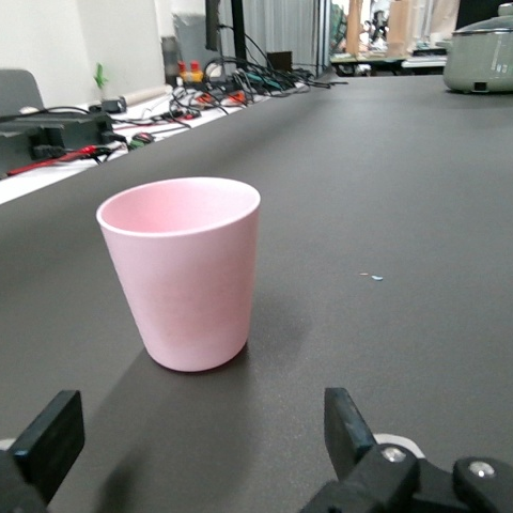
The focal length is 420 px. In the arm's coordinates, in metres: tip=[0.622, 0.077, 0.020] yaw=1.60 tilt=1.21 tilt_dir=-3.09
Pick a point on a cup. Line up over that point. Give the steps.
Cup: pixel (180, 235)
Going straight down, the gripper lands at: (210, 443)
Error right in the image ≈ -0.004 m
Error up in the image ≈ 0.029 m
Image right, in the arm's axes = (cos(yaw), sin(yaw)) = (cos(1.60), sin(1.60)) = (-0.029, 1.000)
Image up, in the arm's axes = (-sin(yaw), cos(yaw)) = (-1.000, -0.029)
Move = error right * image right + error up * image up = -0.004 * (-0.029, 1.000) + 0.029 * (-1.000, -0.029) = (-0.029, -0.005) m
Target = tip + move = (0.622, 0.077) + (-0.029, -0.005) = (0.593, 0.072) m
Distance to move = sqrt((-0.029)^2 + (-0.005)^2) = 0.029 m
Lined up before the move (within 0.02 m)? 0.029 >= 0.02, so no
